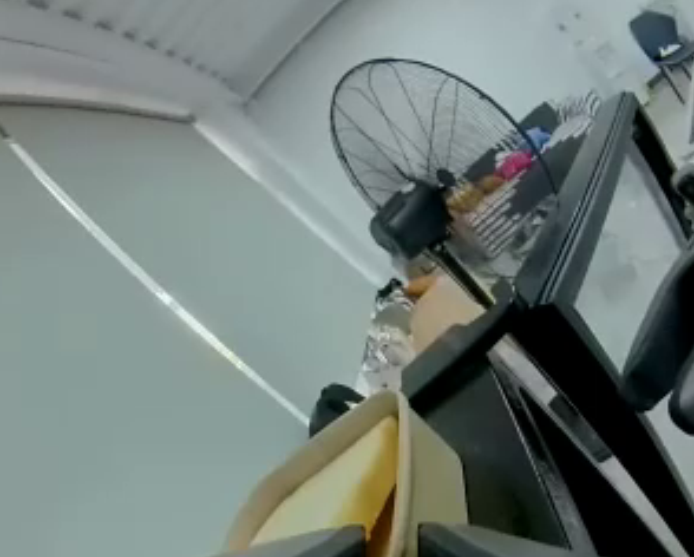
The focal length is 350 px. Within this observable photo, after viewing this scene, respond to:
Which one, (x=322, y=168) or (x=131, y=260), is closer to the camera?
(x=131, y=260)

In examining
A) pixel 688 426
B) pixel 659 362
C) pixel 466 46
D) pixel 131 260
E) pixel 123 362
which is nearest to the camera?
pixel 688 426

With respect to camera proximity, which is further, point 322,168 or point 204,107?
point 322,168

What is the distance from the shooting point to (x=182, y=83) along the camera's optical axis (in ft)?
7.993

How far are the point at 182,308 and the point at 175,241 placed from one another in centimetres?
36.5

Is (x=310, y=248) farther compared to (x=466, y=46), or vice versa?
(x=466, y=46)

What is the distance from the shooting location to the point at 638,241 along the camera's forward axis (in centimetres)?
33.6

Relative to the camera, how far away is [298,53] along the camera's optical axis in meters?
3.286

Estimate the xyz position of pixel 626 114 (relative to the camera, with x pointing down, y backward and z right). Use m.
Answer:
(-0.207, -0.336, 0.312)

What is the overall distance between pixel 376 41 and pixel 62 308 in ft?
11.242

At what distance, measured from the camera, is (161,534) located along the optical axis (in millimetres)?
549

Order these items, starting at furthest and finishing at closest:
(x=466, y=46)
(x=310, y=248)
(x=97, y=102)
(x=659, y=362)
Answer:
1. (x=466, y=46)
2. (x=310, y=248)
3. (x=97, y=102)
4. (x=659, y=362)

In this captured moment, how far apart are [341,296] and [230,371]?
121.4 cm

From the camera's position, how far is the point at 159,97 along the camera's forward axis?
2.141 meters

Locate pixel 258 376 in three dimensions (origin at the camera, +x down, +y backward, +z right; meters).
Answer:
(0.320, -1.154, -0.301)

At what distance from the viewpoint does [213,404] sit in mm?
920

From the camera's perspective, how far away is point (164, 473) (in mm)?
662

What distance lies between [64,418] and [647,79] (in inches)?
189.92

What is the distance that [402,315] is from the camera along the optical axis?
2304 millimetres

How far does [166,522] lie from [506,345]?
73.3cm

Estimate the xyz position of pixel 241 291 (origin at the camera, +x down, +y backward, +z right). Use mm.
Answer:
(47, -1464, -431)

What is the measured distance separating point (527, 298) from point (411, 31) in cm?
372.5

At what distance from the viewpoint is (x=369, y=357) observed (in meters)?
1.785
